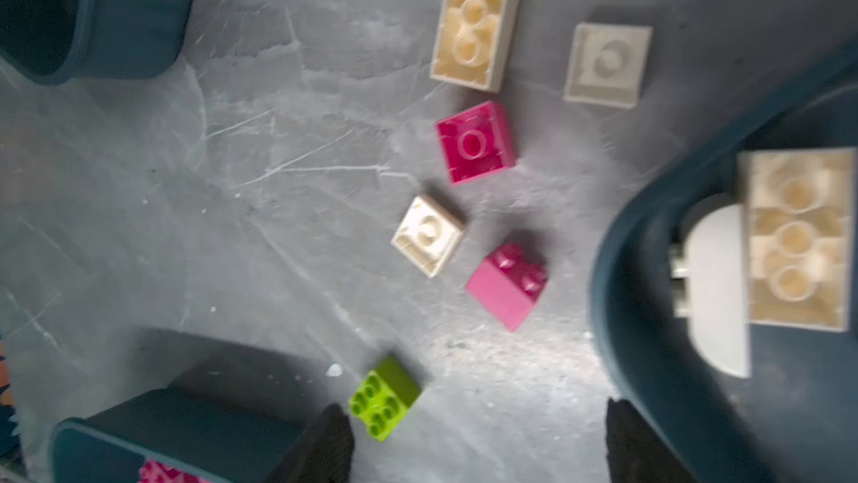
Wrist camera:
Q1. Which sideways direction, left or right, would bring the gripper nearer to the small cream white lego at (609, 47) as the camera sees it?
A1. Right.

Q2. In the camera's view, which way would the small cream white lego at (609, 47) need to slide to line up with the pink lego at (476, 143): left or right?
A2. Left.

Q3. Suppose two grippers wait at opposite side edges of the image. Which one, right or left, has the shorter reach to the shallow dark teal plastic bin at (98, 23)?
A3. Left.

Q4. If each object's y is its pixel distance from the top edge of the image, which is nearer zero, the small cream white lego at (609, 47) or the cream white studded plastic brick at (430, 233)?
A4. The small cream white lego.

